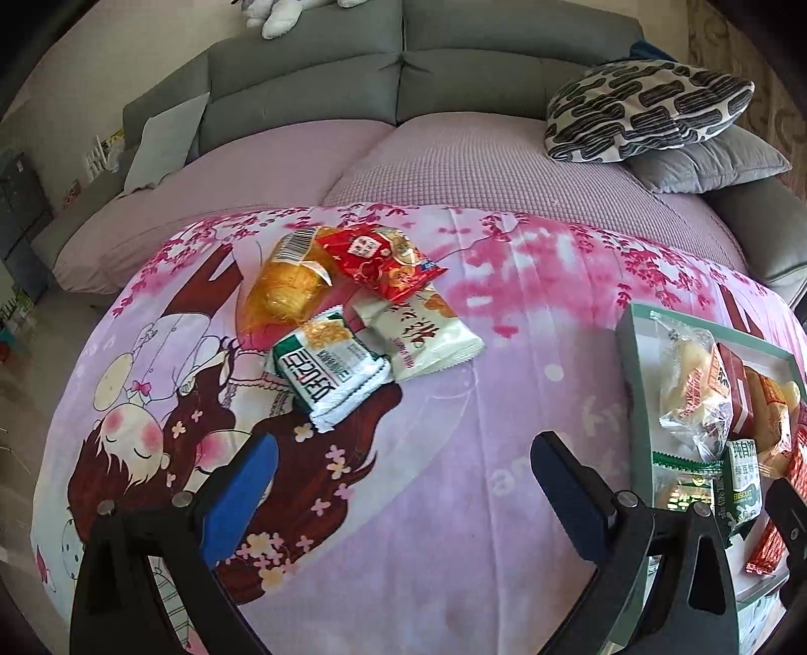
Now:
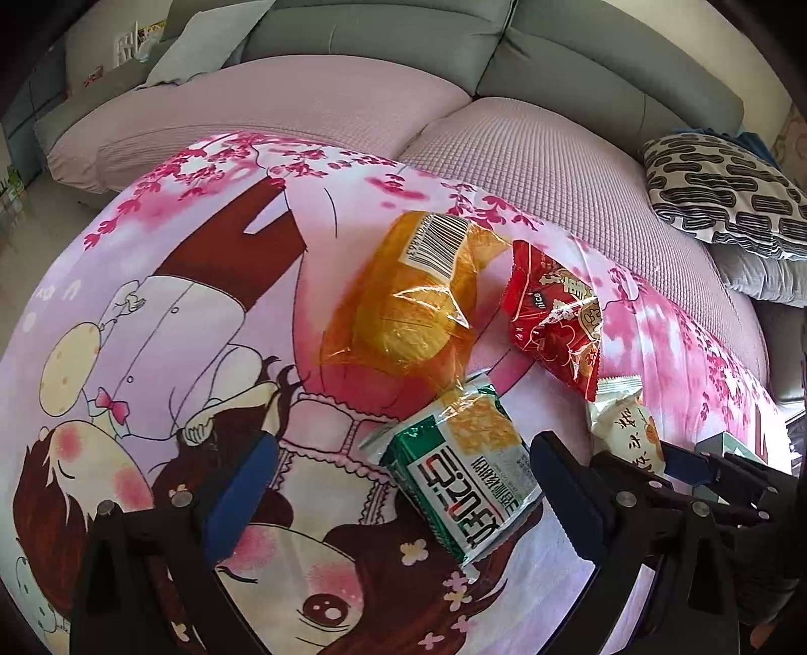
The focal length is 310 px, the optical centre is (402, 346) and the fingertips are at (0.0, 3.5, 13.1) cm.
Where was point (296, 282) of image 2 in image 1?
[238, 296]
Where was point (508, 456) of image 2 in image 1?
[341, 346]
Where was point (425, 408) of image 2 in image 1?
[292, 332]
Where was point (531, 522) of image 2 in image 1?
[391, 403]
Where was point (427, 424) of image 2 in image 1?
[291, 339]
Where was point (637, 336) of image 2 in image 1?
[510, 257]
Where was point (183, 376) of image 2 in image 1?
[179, 360]
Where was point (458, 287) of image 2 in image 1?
[326, 267]
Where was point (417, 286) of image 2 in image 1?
[277, 270]
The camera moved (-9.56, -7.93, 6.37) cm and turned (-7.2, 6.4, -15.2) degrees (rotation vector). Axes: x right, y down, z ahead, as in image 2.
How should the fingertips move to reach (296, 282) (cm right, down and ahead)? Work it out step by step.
Same point in image 1: (238, 296)
Lens distortion: too large to triangulate
Depth ≈ 15.6 cm
Right of the camera ≈ -5.6 cm
Down from the camera ≈ -3.4 cm
From the fingertips = (right, down, depth) - fingertips = (-5.6, -3.4, 15.6) - (0.0, 3.5, 13.1) = (-5.6, -6.9, 2.5) cm
Would the fingertips close on that exact spot? no
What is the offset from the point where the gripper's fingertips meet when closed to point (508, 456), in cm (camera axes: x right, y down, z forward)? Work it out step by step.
Same point in image 1: (341, 346)
Lens distortion: small
With the camera's turn undone = (341, 346) rotated by (7.2, -6.4, 15.2) degrees = (311, 285)
Shift in x = 311 - 508 = -197 px
Pixels from centre = 311 - 402 = -91 px
Depth = (focal length × move right - pixels from centre × move ahead) / shift = (310 × (-9.56) - (-91) × 6.37) / (-197) = (-2963.6 - (-579.67)) / (-197) = -2383.93 / (-197) = 12.1 cm
Right of the camera ≈ 4.5 cm
Down from the camera ≈ 4.7 cm
From the fingertips = (right, down, depth) - fingertips = (4.5, 4.7, 12.1) - (0.0, 3.5, 13.1) = (4.5, 1.2, -1.0) cm
Would the fingertips close on that exact spot? maybe
